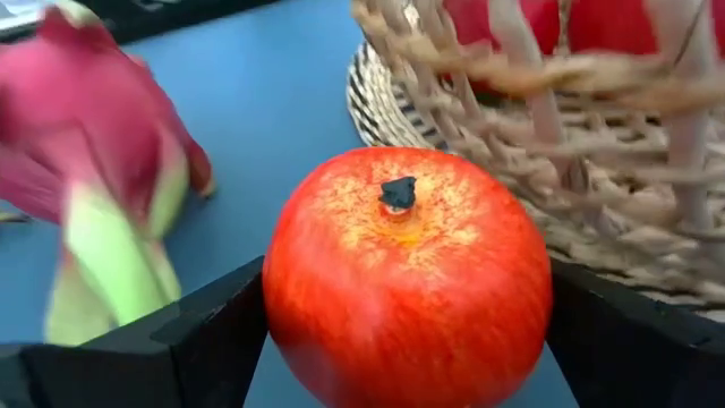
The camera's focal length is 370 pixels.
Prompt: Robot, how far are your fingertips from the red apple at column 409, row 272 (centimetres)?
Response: I'd put it at 3.4 cm.

